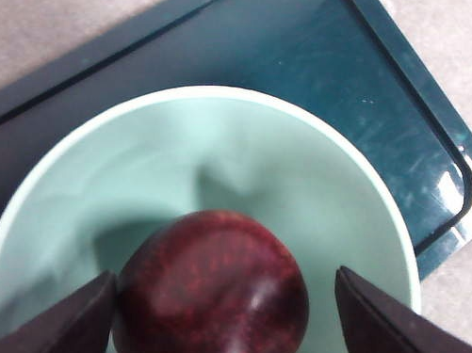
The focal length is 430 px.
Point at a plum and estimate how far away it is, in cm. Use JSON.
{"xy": [211, 306], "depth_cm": 10.4}
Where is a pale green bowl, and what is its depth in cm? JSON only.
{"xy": [323, 169], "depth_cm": 14.4}
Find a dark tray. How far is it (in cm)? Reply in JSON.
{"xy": [372, 55], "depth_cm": 20.5}
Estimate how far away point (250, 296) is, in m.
0.106
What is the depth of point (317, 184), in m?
0.150
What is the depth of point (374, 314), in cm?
9.5
